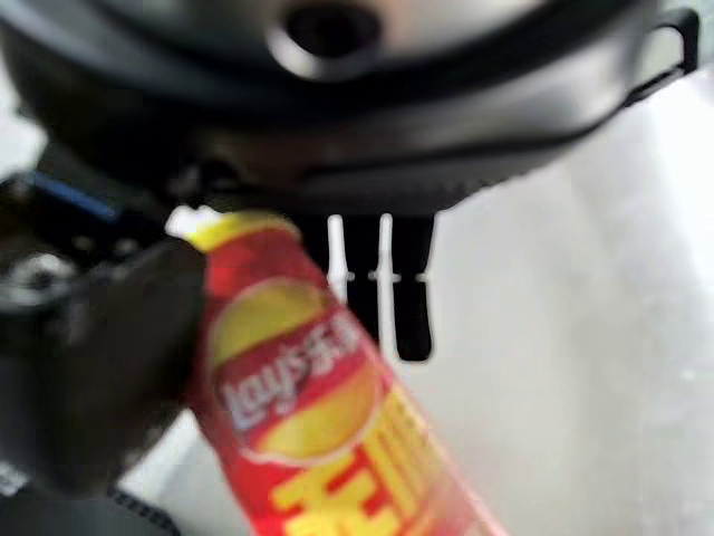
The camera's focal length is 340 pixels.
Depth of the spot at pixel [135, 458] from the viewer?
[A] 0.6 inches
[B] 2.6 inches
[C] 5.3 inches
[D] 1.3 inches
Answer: [B] 2.6 inches
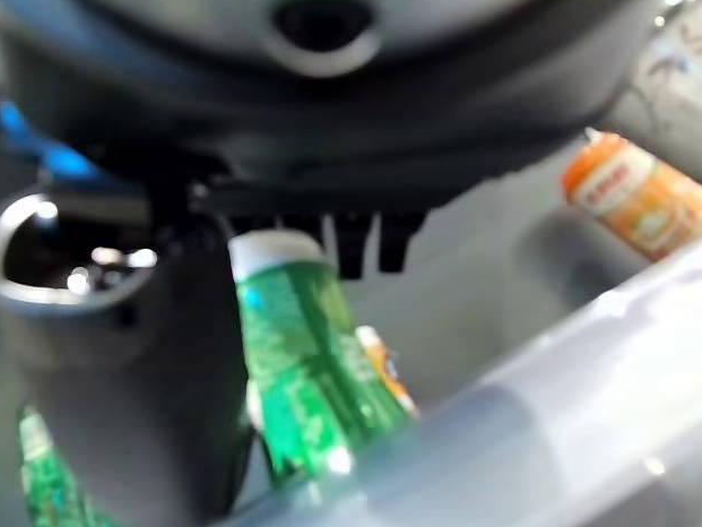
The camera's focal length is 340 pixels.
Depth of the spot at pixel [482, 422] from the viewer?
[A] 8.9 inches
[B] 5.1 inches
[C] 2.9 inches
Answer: [C] 2.9 inches
